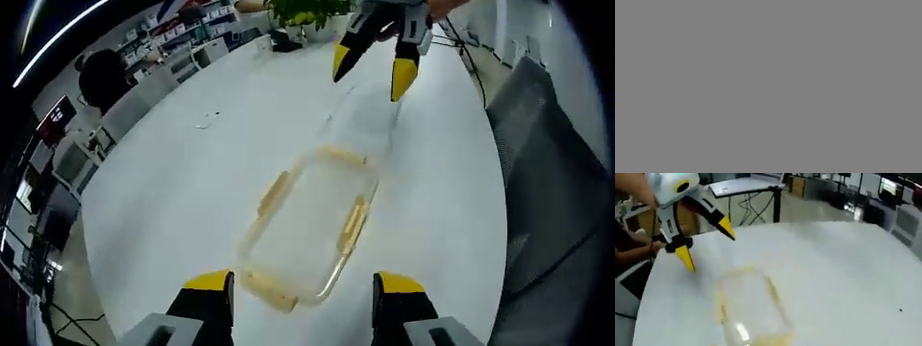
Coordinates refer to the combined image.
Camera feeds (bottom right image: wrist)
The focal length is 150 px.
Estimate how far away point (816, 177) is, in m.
4.056
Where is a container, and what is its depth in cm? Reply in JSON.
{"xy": [752, 312], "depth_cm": 25.6}
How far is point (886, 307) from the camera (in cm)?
25.5
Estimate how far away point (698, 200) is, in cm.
22.5
